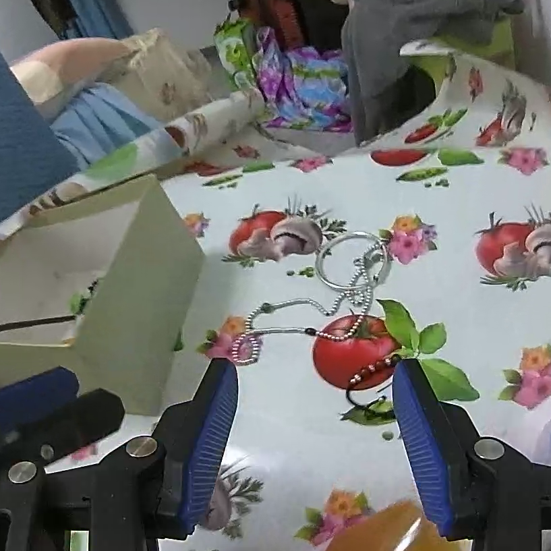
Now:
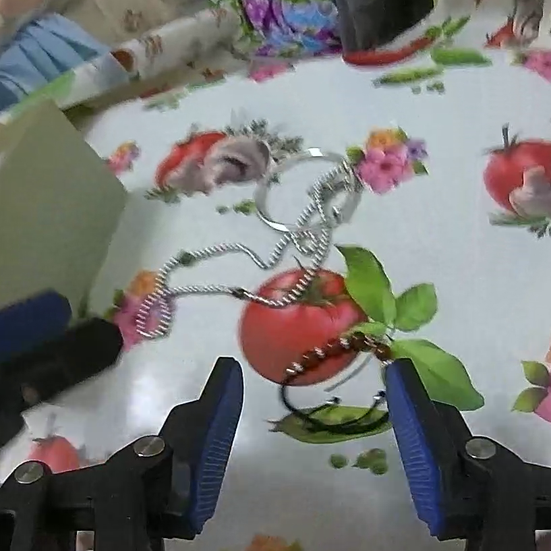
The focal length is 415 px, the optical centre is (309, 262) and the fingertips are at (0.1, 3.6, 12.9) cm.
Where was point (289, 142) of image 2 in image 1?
[335, 223]
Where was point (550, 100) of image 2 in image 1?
[525, 190]
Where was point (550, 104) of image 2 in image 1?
[525, 193]
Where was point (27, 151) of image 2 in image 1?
[141, 218]
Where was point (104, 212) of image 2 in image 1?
[186, 269]
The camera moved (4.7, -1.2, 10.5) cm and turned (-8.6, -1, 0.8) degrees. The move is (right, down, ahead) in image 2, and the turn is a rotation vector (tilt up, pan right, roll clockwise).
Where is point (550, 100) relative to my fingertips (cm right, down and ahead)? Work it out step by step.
Match in image 1: (525, 190)
Lens distortion: too large to triangulate
Depth by eye ≈ 24.4 cm
Right of the camera ≈ 17.3 cm
Down from the camera ≈ -11.6 cm
From the fingertips = (right, down, depth) − fingertips = (17.3, -11.6, 24.4) − (0.1, 3.6, 12.9) = (17.2, -15.2, 11.5) cm
Between the fingers? no
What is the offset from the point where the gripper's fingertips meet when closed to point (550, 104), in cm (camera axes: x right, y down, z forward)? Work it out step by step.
Match in image 1: (525, 193)
Lens distortion: too large to triangulate
Depth by eye ≈ 24.2 cm
Right of the camera ≈ 17.1 cm
Down from the camera ≈ -11.1 cm
From the fingertips = (right, down, depth) − fingertips = (17.1, -11.1, 24.2) − (0.1, 3.6, 12.9) = (17.0, -14.7, 11.3) cm
Between the fingers? no
